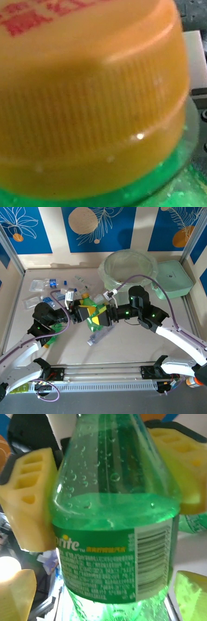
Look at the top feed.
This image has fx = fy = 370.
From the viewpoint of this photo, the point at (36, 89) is 5 cm away.
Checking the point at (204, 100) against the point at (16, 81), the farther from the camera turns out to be the point at (204, 100).
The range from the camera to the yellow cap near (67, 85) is 5 cm.
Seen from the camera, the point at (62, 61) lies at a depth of 5 cm.
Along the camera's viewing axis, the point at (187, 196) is 7 cm out.
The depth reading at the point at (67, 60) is 5 cm.
